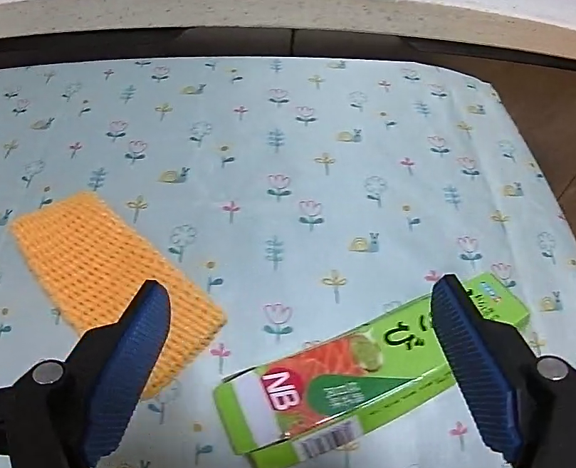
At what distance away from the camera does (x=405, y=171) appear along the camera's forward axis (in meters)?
0.314

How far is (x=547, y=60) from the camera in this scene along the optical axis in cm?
40.9

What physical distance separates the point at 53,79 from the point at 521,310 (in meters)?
0.420

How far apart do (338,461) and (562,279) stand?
0.196m

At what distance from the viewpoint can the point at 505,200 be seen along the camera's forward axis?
0.305 metres

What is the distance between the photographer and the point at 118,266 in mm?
241

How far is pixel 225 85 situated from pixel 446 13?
0.731 feet

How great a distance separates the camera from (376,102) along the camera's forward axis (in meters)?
0.356

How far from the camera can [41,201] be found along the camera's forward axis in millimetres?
276

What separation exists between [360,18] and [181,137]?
0.199m

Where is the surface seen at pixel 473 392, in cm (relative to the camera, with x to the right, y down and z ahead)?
(4.1, 3.7, 8.9)

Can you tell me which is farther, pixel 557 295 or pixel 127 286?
pixel 557 295

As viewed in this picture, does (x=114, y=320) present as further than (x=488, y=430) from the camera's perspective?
Yes

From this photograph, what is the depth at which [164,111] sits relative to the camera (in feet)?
1.094

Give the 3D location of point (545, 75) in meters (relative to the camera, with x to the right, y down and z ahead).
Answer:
(0.315, -0.183, 0.442)

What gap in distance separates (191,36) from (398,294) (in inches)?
11.61

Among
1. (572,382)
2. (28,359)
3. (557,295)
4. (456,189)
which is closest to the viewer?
(572,382)

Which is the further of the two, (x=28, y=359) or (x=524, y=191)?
(x=524, y=191)

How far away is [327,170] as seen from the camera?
309mm

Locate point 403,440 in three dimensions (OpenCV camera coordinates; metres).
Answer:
(0.059, 0.111, 0.208)

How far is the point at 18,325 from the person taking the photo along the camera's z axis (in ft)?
0.738

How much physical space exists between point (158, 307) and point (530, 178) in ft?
1.042

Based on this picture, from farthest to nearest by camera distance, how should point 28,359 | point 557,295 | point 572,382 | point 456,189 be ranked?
point 456,189
point 557,295
point 28,359
point 572,382
